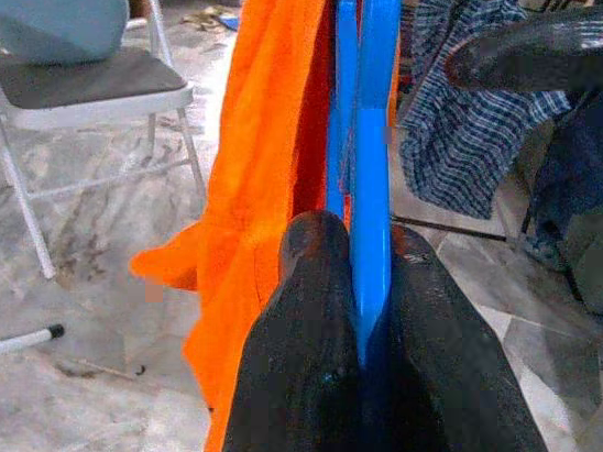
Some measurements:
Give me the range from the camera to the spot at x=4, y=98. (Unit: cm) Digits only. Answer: 88.0
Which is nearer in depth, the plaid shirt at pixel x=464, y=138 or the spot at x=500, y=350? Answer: spot at x=500, y=350
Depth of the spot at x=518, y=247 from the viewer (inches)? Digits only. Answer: 53.7
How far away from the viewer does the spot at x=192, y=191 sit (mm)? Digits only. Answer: 1379
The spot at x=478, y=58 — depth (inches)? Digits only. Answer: 5.6
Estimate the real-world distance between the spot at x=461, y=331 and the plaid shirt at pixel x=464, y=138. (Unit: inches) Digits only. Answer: 31.5
